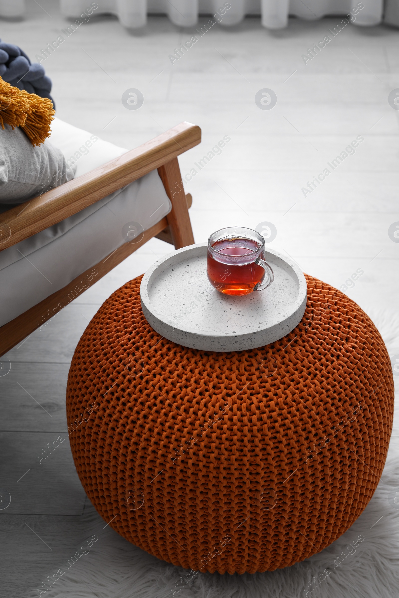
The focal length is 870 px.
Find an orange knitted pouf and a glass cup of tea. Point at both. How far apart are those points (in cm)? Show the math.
Orange knitted pouf: at (231, 434), depth ≈ 118.9 cm
Glass cup of tea: at (237, 261), depth ≈ 130.3 cm
Difference across the image ≈ 24.3 cm
Depth difference = 130.3 - 118.9 = 11.4 cm
Distance = √(difference across the image² + depth difference²) = √(24.3² + 11.4²) = 26.8 cm
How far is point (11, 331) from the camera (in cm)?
149.5
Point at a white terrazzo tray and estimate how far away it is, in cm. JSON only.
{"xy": [215, 310], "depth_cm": 132.2}
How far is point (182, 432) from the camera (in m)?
1.199
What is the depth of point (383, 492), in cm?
149.3
